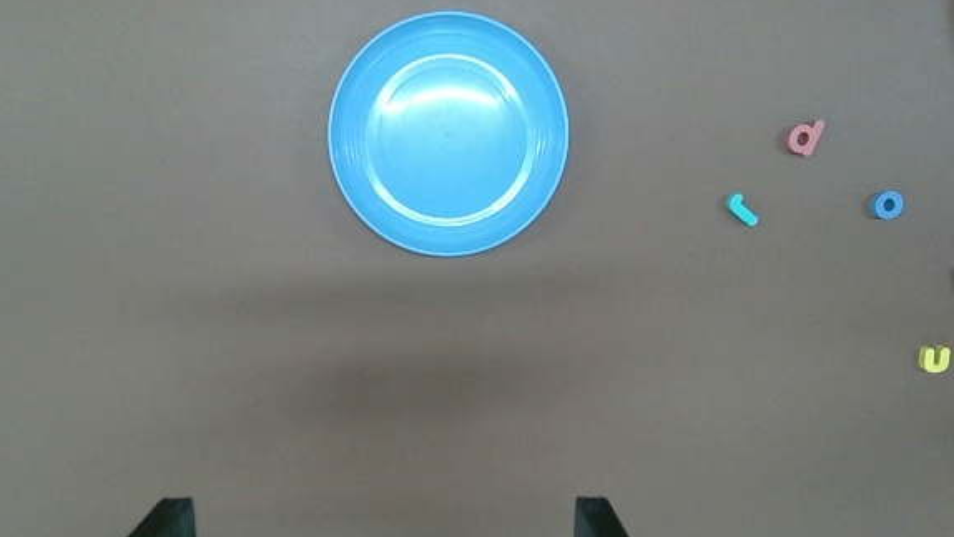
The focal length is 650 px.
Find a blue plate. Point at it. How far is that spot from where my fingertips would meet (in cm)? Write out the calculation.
Where the fingertips would meet: pixel (386, 511), depth ≈ 16.4 cm
Blue plate: pixel (449, 123), depth ≈ 54.3 cm
Forward = object depth − fingertip depth = 54.3 − 16.4 = 37.9 cm
Right of the fingertips ≈ 2.9 cm
Down from the fingertips ≈ -18.4 cm
Straight-line distance = √(forward² + right² + down²) = √(37.9² + 2.9² + (-18.4)²) = 42.2 cm
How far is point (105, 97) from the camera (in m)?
0.537
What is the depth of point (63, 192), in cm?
55.1
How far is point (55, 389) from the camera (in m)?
0.583
